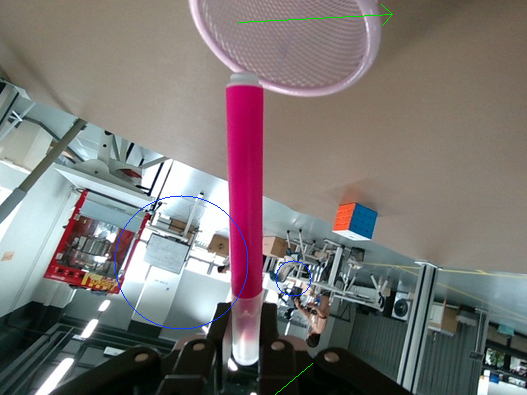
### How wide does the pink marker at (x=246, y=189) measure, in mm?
approximately 14mm

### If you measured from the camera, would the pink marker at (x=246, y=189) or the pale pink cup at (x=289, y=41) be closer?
the pink marker

